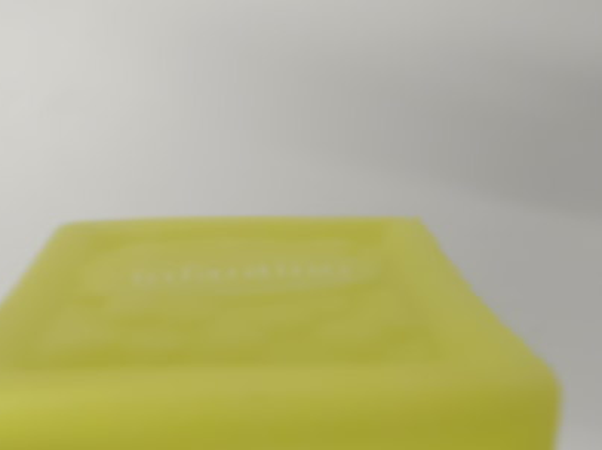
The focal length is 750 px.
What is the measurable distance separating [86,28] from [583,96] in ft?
0.725

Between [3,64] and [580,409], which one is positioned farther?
[580,409]

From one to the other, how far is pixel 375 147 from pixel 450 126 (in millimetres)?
34

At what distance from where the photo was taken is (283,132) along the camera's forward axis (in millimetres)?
344

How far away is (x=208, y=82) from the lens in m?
0.337

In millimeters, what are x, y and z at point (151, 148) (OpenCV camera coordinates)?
(-69, -35, 344)

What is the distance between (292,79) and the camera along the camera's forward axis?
1.109 ft

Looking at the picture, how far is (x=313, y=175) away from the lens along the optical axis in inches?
13.76

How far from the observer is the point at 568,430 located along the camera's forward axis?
1.271 ft

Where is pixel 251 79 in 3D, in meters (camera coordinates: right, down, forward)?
(-0.022, -0.065, 0.337)

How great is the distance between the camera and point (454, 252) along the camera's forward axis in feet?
1.186

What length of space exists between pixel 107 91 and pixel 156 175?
0.044 metres

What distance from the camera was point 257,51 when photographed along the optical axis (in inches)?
13.16

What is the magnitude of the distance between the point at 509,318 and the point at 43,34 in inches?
9.99

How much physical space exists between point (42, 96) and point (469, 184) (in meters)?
0.199

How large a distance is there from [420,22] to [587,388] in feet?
0.647

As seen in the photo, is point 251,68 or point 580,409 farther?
point 580,409

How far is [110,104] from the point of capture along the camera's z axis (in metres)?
0.338

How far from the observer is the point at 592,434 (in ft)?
1.274

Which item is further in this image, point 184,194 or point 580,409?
point 580,409

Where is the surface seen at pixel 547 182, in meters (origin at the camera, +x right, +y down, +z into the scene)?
(0.112, -0.019, 0.354)
